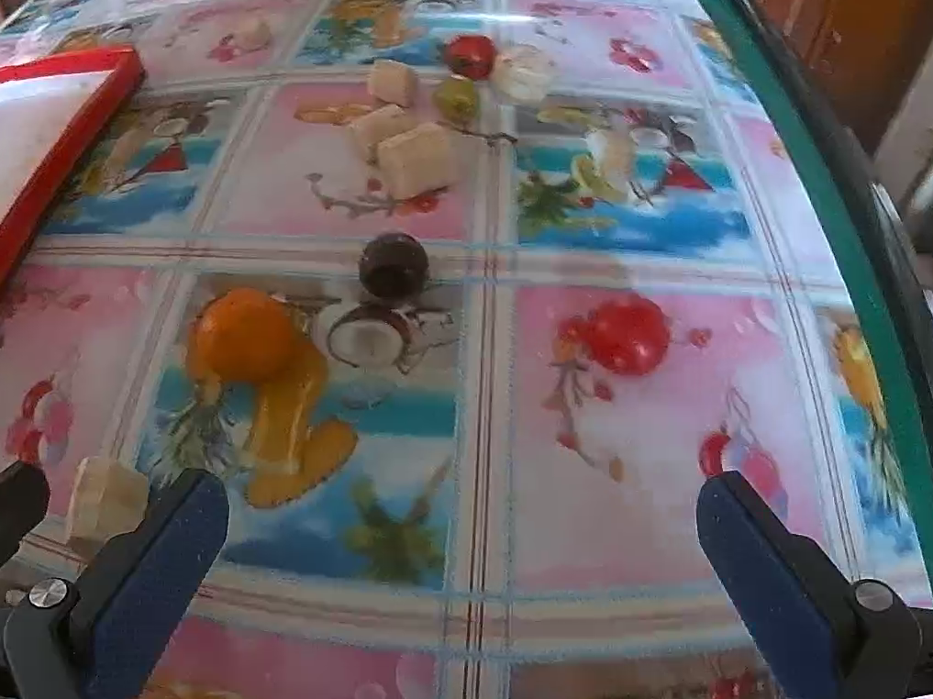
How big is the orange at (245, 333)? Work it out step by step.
True size ≈ 3.5 cm
Edge pixels: (239, 382), (251, 288)
Size in pixels = √((251 − 239)² + (382 − 288)²) = 95 px
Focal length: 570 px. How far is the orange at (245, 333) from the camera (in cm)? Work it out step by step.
Distance = focal length × true size ÷ size in pixels = 570 × 3.5 ÷ 95 = 21.0 cm
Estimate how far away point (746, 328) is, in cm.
22.4
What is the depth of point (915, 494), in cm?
17.2
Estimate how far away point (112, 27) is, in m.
0.401
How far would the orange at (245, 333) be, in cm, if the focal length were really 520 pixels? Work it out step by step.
Distance = focal length × true size ÷ size in pixels = 520 × 3.5 ÷ 95 = 19.2 cm
